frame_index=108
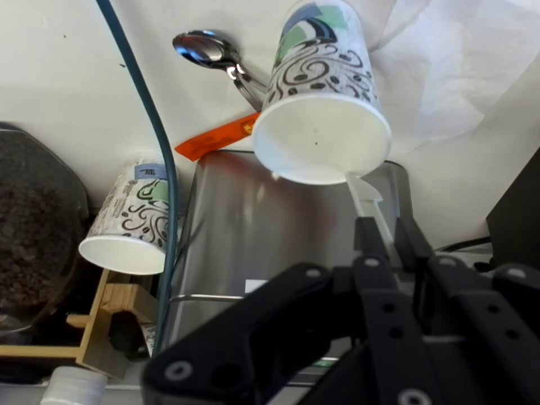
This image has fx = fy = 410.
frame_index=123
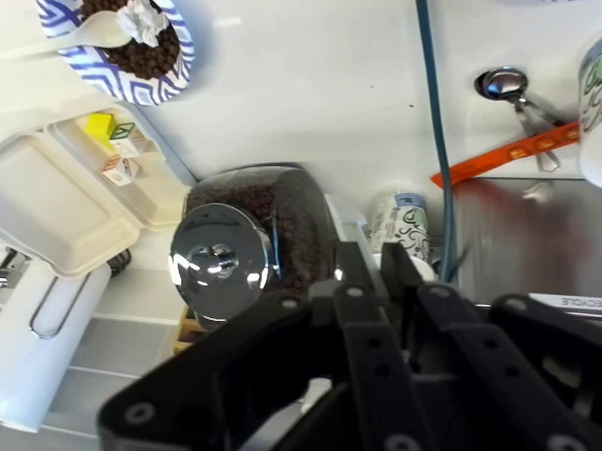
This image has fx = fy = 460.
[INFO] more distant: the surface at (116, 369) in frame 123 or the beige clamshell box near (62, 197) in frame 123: surface at (116, 369) in frame 123
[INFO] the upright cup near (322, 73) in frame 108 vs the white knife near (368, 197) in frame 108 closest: white knife
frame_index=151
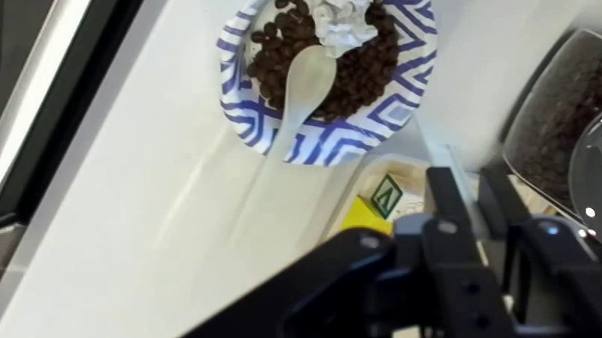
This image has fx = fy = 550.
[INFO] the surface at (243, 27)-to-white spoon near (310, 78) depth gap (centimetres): 6
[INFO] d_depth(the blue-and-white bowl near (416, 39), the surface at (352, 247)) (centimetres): 25
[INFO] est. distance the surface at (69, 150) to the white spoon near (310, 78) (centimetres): 17
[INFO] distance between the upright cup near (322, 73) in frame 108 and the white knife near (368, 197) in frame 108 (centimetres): 10
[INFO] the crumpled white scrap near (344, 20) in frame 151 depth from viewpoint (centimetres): 34
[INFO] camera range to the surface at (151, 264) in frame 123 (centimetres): 91
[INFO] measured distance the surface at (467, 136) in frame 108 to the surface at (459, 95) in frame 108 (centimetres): 7
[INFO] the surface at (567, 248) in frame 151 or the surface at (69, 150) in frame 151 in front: surface at (567, 248) in frame 151
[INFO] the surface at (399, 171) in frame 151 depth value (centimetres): 45
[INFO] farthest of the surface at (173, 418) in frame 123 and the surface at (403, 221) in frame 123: surface at (403, 221) in frame 123
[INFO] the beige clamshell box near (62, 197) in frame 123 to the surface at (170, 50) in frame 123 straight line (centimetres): 35
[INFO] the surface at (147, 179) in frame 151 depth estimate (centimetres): 39
